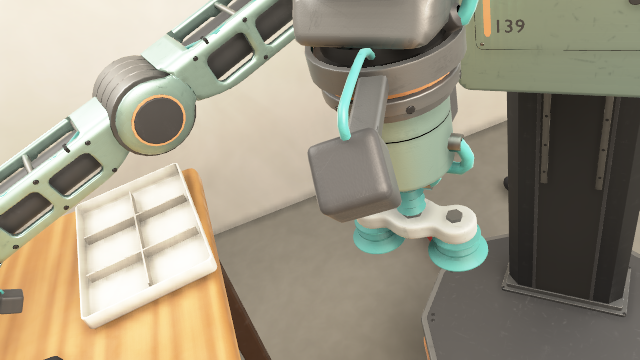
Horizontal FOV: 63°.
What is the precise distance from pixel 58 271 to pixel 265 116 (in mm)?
994

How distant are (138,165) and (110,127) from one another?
1.223m

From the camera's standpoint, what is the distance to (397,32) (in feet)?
0.644

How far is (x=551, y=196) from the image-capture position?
3.203 feet

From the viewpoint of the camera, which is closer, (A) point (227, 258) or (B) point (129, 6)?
(B) point (129, 6)

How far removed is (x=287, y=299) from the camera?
5.426ft

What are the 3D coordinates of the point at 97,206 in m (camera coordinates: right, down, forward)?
(-0.418, 0.050, 0.985)

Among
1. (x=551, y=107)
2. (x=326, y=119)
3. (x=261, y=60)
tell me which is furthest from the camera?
(x=326, y=119)

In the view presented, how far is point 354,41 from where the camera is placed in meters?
0.207

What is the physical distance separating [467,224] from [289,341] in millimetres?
1343

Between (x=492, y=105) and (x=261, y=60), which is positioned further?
(x=492, y=105)

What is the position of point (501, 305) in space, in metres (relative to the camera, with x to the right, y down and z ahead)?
(0.404, 0.279, 1.167)

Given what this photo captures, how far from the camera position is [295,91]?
5.736ft

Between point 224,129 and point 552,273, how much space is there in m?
1.095

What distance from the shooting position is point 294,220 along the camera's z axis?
193.4 cm

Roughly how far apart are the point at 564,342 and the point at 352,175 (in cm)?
108.1

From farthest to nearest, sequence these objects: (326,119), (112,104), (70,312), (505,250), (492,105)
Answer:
1. (492,105)
2. (326,119)
3. (505,250)
4. (70,312)
5. (112,104)

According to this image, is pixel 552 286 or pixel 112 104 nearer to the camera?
pixel 112 104

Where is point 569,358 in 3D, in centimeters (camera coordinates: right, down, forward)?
(49.5, 35.4, 104.0)

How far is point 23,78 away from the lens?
1.472 meters

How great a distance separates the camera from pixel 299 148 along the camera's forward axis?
1.877 metres

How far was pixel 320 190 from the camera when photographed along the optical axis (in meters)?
0.164

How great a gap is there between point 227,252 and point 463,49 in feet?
5.720
